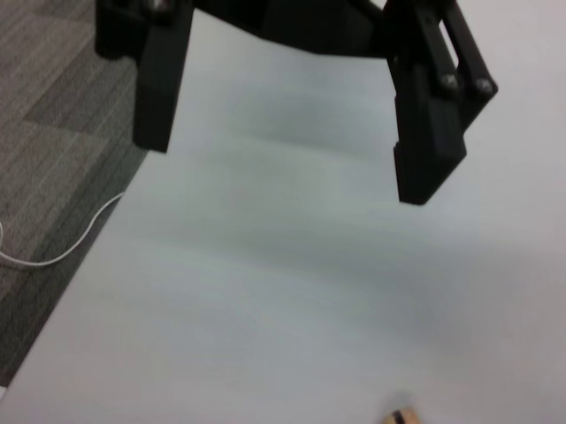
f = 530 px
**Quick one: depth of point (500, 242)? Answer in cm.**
26.7 cm

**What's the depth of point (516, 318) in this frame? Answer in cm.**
23.9 cm

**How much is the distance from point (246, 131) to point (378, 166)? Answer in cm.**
7.7 cm

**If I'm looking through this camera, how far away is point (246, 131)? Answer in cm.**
30.6 cm

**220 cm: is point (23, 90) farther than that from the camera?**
No

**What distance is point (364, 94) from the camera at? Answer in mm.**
338 mm

